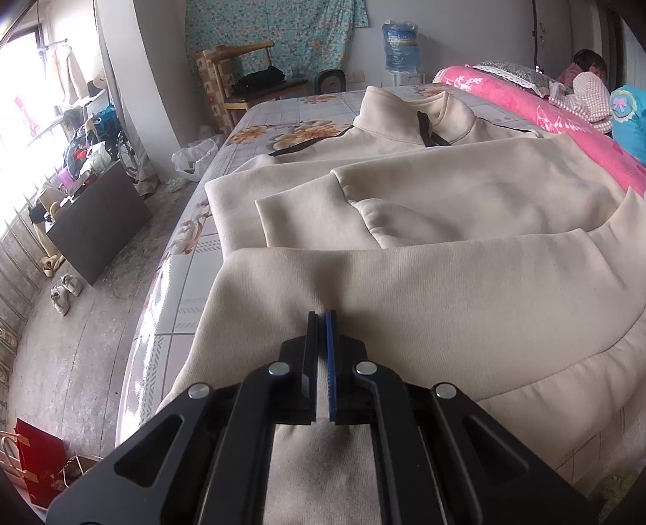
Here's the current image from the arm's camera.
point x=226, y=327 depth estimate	0.12 m
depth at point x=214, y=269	0.18 m
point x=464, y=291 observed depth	0.12 m
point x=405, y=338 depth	0.12 m
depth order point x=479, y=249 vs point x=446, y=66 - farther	point x=446, y=66
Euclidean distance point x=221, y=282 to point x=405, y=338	0.10 m
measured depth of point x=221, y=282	0.13 m
